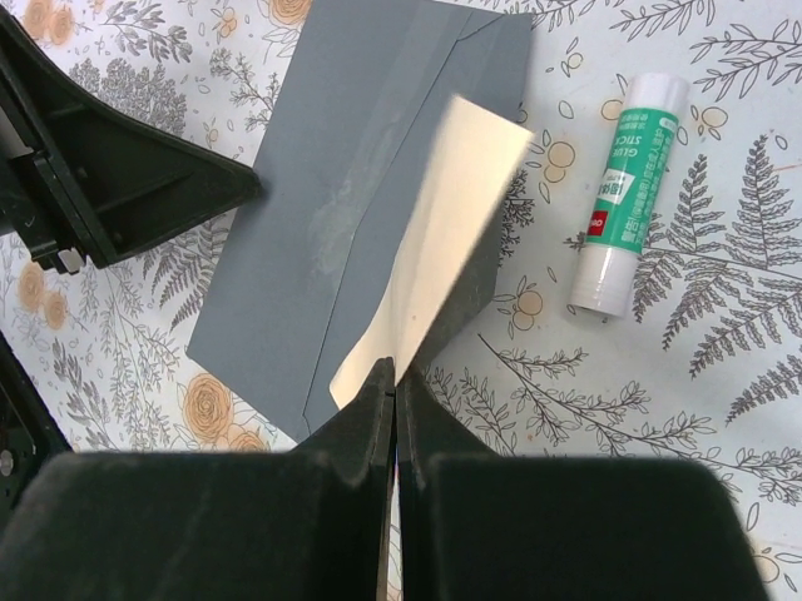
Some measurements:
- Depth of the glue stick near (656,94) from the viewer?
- The glue stick near (656,94) sits about 16.2 cm away.
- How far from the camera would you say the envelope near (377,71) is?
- Depth: 23.7 cm.
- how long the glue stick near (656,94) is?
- I'd put the glue stick near (656,94) at 8.2 cm.
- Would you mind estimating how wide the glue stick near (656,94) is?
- Just about 1.8 cm.
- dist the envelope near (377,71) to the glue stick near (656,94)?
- My estimate is 12.9 cm.
